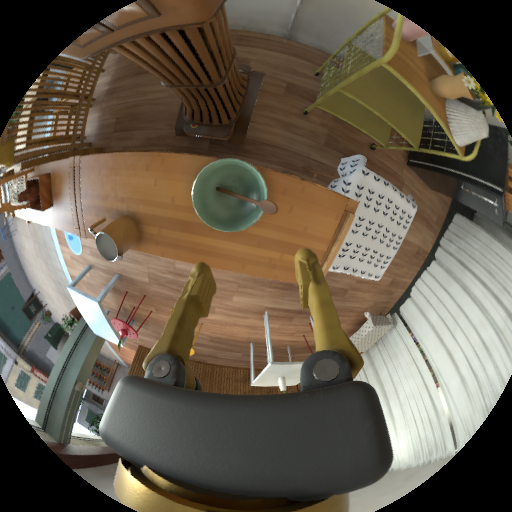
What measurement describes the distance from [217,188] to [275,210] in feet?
0.433

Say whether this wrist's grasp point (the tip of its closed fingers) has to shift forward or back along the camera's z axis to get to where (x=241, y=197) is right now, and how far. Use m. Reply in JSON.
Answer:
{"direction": "forward", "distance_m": 0.164}

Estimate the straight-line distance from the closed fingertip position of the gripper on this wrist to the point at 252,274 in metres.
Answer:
0.312

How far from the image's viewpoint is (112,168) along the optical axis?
272mm

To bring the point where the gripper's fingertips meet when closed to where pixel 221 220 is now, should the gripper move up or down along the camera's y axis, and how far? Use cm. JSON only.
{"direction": "up", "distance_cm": 8.4}

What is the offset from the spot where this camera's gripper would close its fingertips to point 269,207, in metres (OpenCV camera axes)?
(0.025, -0.095, 0.145)

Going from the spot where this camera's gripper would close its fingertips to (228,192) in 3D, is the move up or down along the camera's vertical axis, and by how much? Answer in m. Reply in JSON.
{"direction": "up", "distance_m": 0.135}

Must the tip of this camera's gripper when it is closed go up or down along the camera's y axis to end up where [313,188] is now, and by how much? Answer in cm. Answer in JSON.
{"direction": "up", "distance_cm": 15.8}

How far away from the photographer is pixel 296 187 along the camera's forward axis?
33.2 centimetres

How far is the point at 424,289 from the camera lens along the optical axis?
1496 millimetres

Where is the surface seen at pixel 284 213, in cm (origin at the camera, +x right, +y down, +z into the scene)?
(6.3, -9.3, 36.2)

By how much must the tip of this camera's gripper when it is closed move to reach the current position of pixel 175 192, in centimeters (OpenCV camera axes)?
(-17.4, -15.2, 19.0)

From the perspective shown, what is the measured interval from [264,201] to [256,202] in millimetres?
16

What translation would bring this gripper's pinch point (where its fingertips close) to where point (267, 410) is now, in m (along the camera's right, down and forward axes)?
(0.005, 0.024, -0.106)

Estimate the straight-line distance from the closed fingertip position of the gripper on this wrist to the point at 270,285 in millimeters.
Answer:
1495

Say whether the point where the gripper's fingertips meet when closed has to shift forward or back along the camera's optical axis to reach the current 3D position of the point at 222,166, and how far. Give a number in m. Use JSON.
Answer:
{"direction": "forward", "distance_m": 0.144}

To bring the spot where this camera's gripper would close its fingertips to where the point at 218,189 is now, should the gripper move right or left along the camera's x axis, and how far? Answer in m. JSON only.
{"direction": "left", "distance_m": 0.073}

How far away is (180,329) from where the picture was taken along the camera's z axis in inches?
3.09

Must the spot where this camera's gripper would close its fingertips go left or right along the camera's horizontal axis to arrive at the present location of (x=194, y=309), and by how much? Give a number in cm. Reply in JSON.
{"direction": "left", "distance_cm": 3.8}
